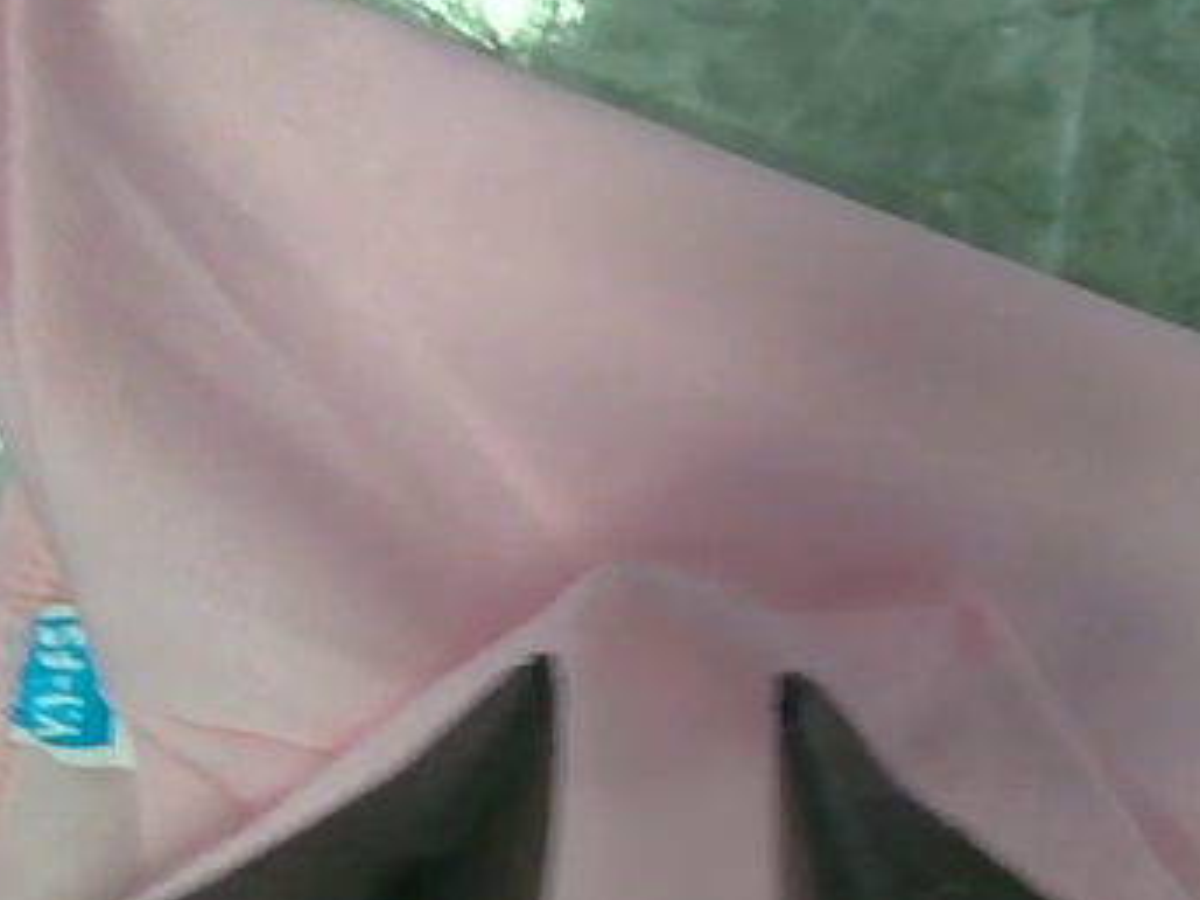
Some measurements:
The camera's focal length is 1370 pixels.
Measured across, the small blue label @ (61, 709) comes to 1.3 cm.
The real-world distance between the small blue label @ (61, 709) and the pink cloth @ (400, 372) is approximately 7.0 cm.
